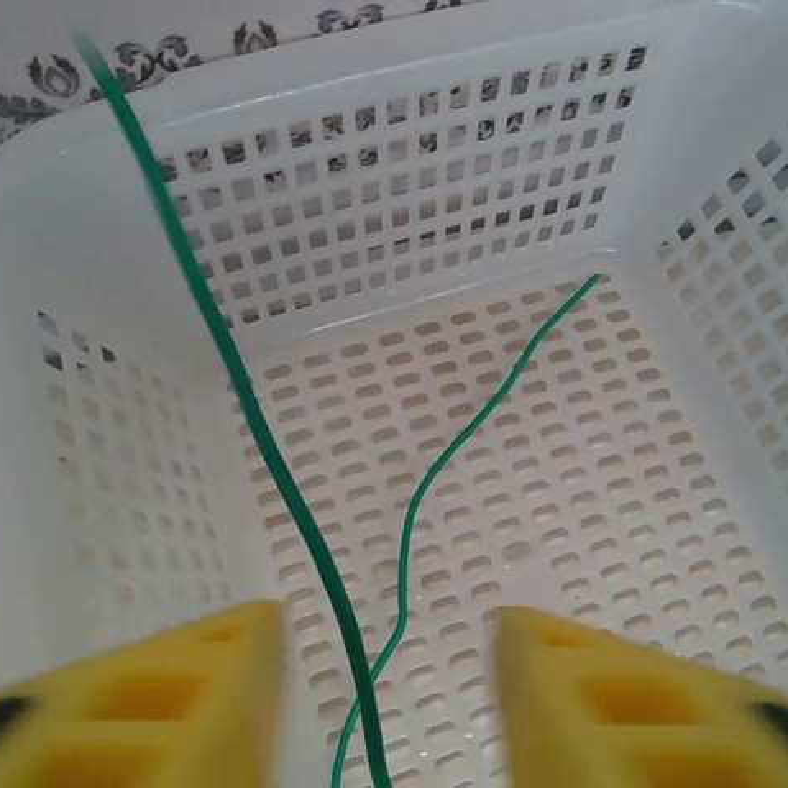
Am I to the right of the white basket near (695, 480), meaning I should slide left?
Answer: Nope
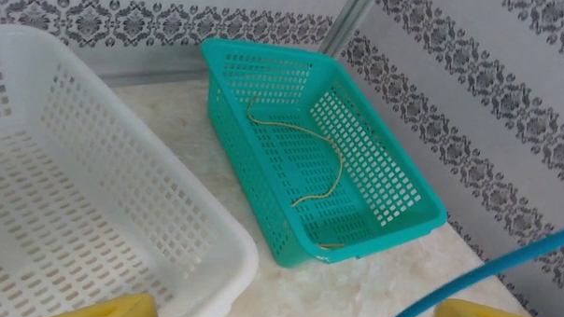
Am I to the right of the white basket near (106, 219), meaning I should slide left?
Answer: Yep
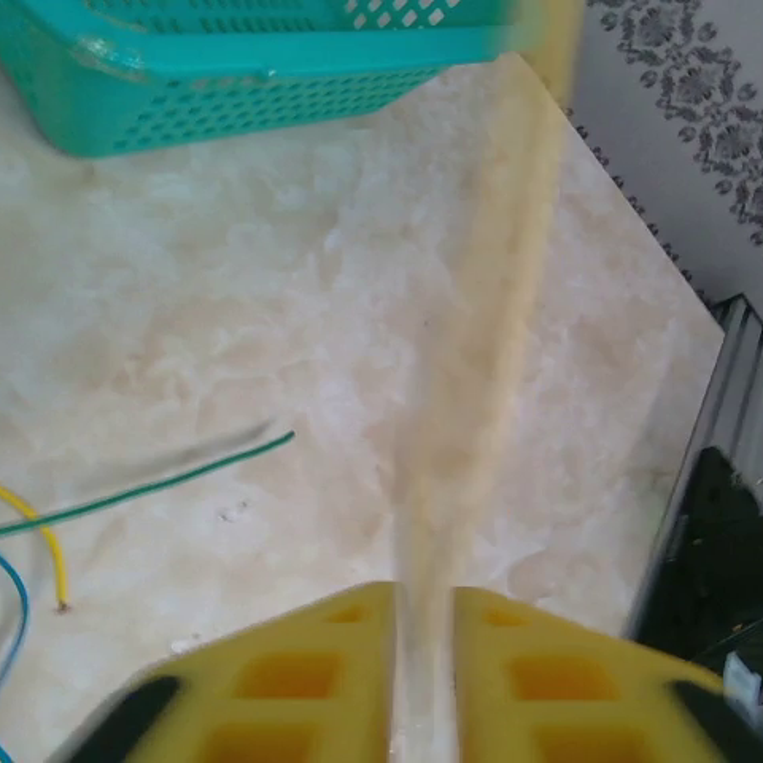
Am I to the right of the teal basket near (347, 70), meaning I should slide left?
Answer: Yep
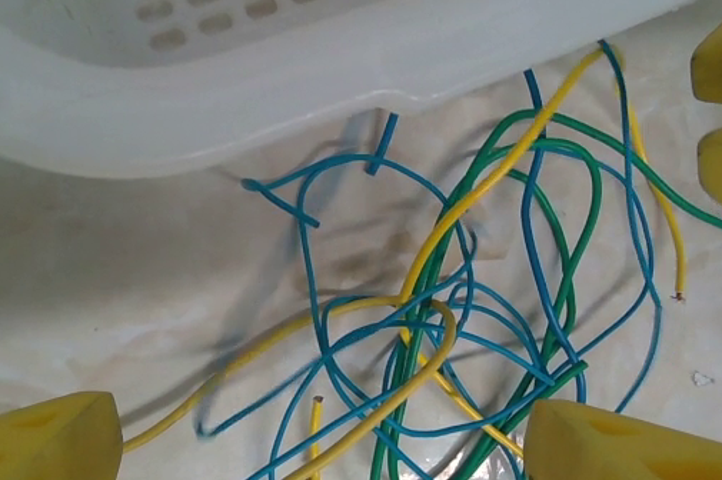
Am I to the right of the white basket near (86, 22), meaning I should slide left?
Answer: Yep
